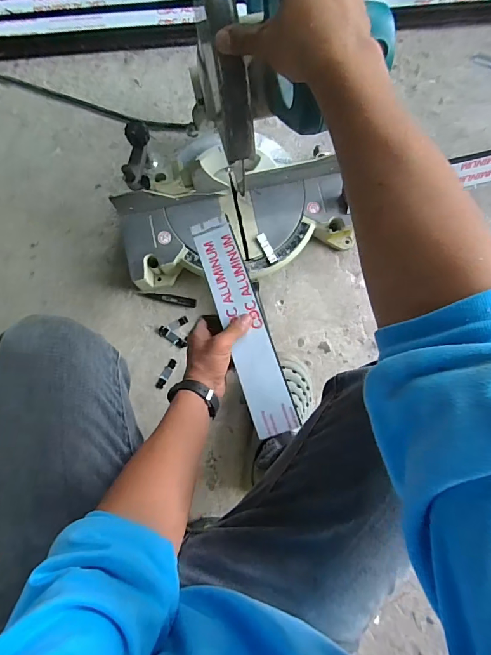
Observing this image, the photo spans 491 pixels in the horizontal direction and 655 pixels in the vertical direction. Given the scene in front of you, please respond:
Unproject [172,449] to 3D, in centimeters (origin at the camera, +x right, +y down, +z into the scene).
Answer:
(-8.0, 13.4, 42.3)

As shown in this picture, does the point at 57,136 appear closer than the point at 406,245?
No

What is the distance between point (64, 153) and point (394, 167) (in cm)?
84.8

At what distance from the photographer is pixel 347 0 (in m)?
0.29

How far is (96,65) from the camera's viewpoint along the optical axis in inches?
34.74

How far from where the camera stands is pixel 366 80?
0.26 meters

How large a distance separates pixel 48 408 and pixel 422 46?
41.55 inches

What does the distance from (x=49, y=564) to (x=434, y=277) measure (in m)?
0.34

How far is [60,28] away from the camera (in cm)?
86.1

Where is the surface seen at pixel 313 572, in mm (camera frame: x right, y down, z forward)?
(61, 220, 345)

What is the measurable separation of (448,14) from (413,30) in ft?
0.26

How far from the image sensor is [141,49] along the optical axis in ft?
2.88

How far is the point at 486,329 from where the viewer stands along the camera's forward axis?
19.3cm

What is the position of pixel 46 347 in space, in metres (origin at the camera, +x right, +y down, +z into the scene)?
(-0.218, 0.022, 0.422)

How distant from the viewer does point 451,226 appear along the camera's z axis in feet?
0.69

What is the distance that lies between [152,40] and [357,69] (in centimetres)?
82.0

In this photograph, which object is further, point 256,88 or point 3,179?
point 3,179

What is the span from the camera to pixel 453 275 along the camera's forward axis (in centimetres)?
20.8

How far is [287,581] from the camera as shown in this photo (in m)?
0.36

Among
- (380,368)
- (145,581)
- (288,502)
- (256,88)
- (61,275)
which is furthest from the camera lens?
(61,275)

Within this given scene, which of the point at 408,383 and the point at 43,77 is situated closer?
the point at 408,383

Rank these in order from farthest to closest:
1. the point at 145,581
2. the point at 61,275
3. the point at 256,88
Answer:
the point at 61,275, the point at 256,88, the point at 145,581

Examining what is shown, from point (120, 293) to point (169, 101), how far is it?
45.9 centimetres
